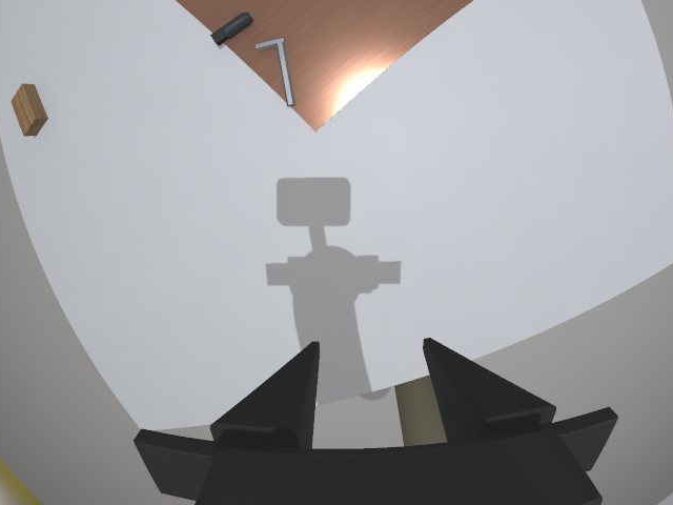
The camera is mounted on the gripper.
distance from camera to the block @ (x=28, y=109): 289 mm
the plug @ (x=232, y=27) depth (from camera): 274 mm
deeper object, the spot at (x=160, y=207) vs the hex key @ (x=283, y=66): The spot at (x=160, y=207)
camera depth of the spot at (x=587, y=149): 310 mm
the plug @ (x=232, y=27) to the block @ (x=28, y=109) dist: 308 mm
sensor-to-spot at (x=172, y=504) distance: 1596 mm
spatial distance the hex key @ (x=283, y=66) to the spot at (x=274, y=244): 185 mm
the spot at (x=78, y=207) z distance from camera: 354 mm
